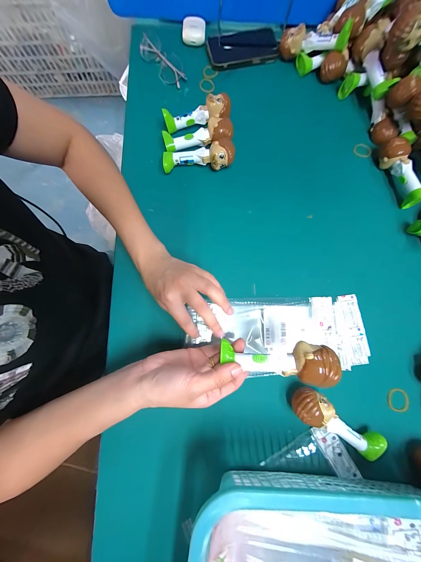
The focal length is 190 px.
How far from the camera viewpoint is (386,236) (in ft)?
1.169

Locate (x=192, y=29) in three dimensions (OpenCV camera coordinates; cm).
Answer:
(-3.6, -52.0, 39.8)

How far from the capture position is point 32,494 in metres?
0.352

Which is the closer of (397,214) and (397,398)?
(397,398)

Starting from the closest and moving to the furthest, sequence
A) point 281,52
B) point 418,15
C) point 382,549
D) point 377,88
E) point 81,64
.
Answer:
point 382,549, point 418,15, point 377,88, point 281,52, point 81,64

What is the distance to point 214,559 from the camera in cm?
20.1

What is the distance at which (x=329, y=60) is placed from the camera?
15.05 inches

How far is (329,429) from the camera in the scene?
259mm

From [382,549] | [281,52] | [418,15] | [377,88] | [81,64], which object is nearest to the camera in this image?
[382,549]

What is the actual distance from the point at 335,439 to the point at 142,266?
37.1cm

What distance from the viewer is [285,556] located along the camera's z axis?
21.0 cm

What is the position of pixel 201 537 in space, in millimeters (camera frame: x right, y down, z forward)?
(-8, 235, 177)

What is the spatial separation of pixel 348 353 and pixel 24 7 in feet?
6.492

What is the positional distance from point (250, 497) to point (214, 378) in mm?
113

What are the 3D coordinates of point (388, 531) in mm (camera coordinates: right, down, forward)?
(195, 275, 212)

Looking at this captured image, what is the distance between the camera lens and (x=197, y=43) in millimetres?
409

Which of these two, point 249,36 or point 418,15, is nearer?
point 418,15

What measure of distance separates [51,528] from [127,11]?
1023mm

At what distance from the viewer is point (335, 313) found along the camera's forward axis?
0.315 meters

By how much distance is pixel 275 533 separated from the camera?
0.716 feet

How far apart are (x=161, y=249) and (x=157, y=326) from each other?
0.394 feet

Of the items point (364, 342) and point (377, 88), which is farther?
point (377, 88)

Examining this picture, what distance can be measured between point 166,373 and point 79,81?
6.419 feet
